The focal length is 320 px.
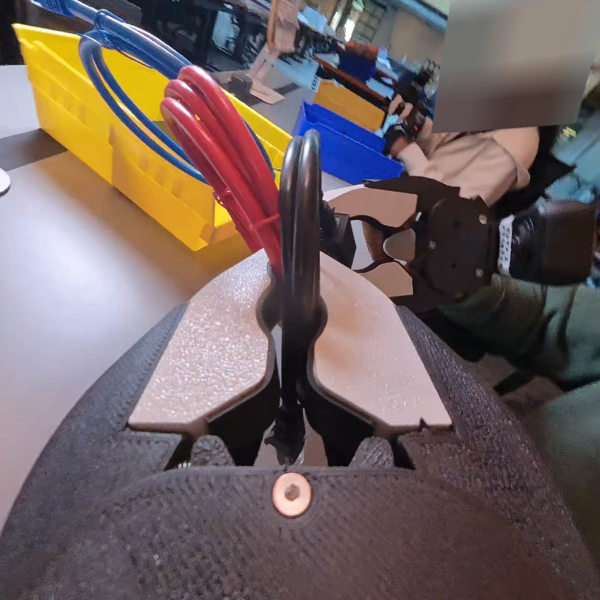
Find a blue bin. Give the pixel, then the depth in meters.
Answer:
(346, 144), 0.743 meters

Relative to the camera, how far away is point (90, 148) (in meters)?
0.34

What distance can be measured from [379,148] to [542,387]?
731mm

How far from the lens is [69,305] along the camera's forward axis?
25.1 centimetres

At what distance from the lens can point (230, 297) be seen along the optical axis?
9.8 centimetres

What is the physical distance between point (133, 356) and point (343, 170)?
81.2 cm

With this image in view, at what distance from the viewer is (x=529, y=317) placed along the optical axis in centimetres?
40.0

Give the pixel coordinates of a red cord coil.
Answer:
[217, 139]

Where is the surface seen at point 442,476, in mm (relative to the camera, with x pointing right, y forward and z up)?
(25, 59, -30)

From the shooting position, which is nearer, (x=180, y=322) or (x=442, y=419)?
(x=442, y=419)

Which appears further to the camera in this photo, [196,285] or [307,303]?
[196,285]

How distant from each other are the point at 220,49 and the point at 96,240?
5.15m

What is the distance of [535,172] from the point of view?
100.1 cm

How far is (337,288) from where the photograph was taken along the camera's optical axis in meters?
0.10

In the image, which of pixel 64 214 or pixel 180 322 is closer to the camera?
pixel 180 322

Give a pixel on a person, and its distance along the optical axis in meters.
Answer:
(483, 156), 0.937 meters

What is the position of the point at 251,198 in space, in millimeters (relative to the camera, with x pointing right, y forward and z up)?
(-16, 102, 33)

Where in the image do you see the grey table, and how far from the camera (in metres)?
(14, 285), 0.240 metres

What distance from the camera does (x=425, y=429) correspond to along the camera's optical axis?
0.07 meters

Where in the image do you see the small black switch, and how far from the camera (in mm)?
(337, 231), 196 mm

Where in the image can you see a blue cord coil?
(140, 46)

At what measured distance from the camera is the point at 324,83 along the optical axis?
1.26 m

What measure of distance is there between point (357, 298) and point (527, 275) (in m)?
0.13
